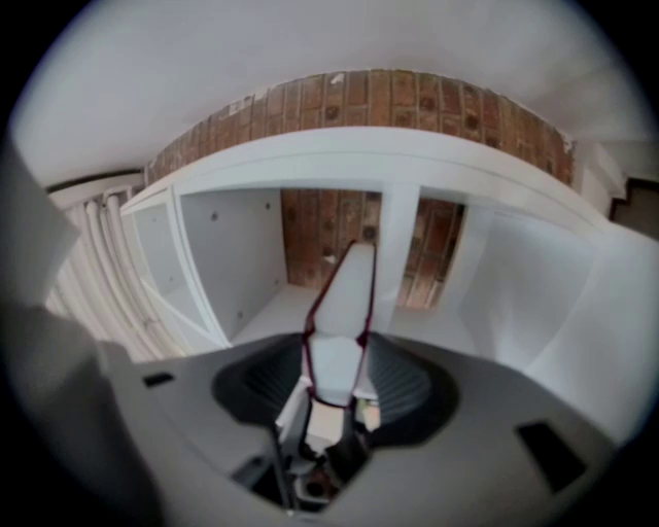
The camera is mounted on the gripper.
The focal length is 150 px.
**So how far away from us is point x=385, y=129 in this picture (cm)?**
6.5 centimetres

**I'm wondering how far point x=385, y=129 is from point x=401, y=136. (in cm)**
0.9 centimetres

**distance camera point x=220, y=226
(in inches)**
7.8 inches

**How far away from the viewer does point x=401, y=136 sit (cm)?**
6.4 centimetres

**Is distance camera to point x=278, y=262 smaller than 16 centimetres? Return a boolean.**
false

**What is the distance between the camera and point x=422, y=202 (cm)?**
33.2 centimetres

